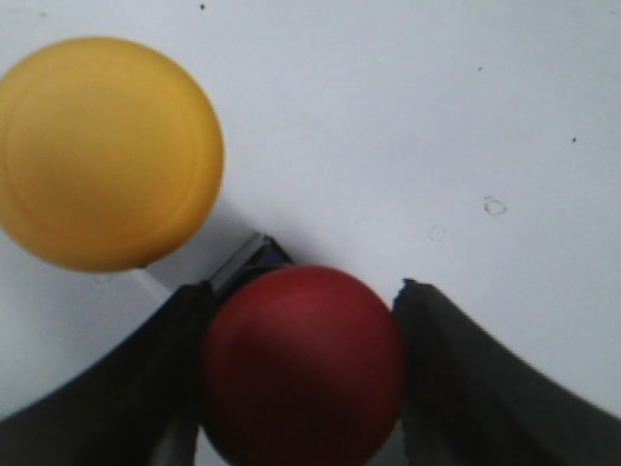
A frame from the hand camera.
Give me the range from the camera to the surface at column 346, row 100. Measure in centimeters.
18.3 cm

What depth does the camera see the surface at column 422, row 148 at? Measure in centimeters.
19.1 cm

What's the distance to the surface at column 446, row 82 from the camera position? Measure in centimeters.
19.3 cm

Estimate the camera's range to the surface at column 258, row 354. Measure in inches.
4.1 in

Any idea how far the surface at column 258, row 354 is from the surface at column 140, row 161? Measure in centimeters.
3.9 cm

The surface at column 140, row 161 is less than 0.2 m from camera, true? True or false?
True

